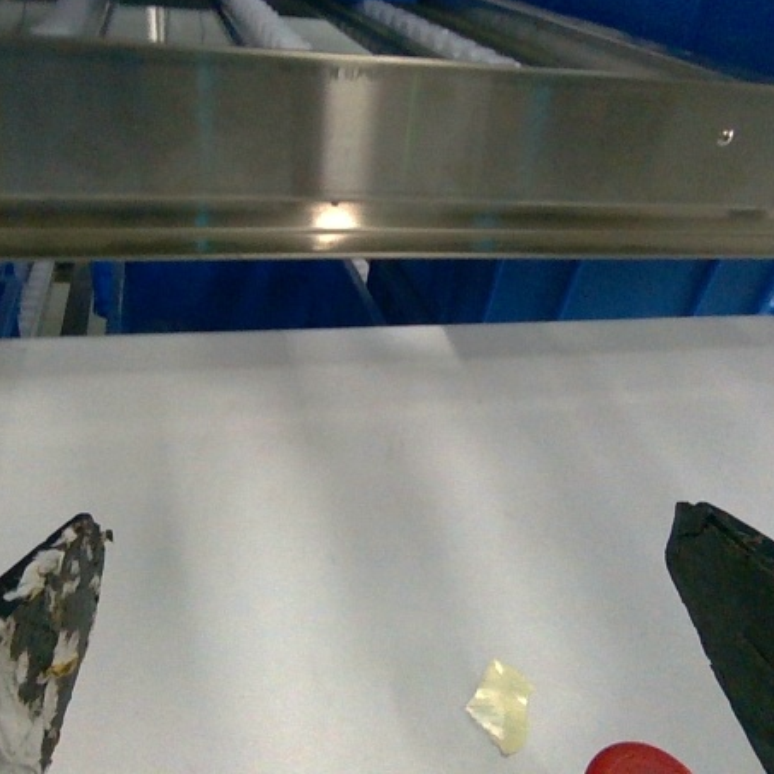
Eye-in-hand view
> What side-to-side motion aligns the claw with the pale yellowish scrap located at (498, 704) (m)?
Estimate: 0.060 metres to the right.
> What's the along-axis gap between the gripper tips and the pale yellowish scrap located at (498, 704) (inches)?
4.0 inches along the approach axis.
